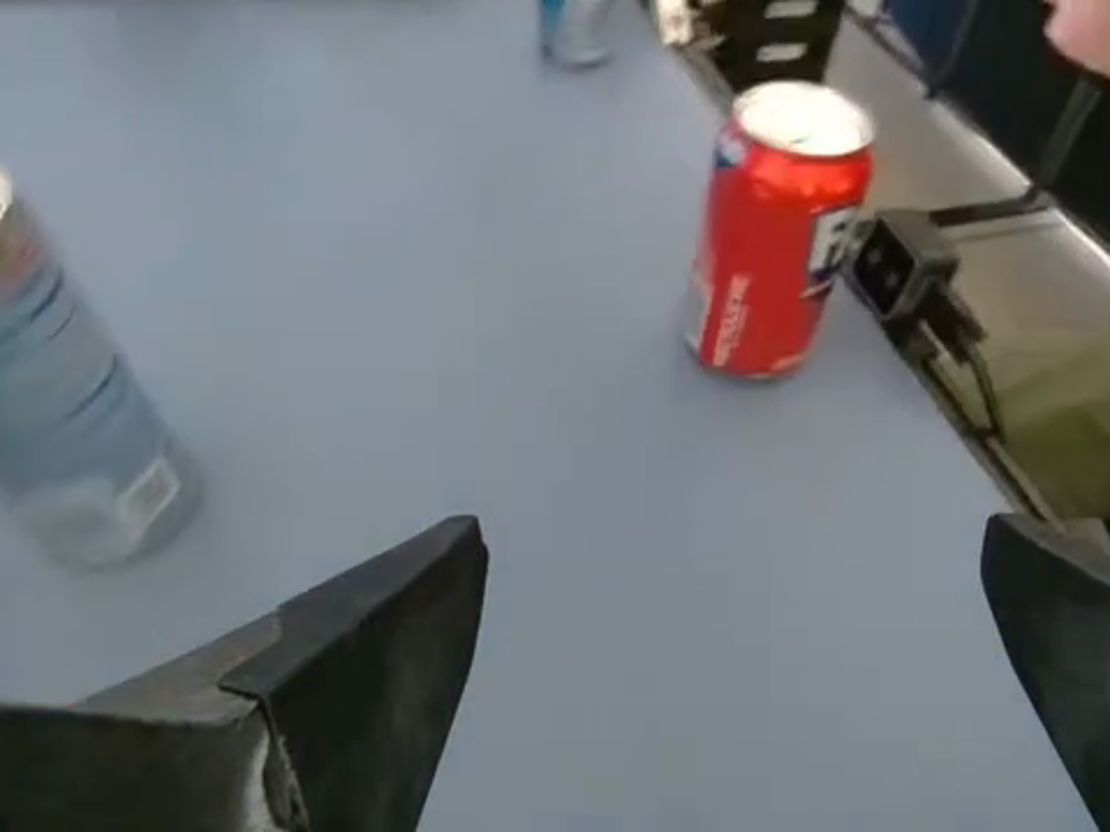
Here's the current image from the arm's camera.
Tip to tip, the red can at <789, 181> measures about 5.1 inches.
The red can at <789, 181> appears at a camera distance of 11.3 inches.
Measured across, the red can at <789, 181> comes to 2.4 inches.
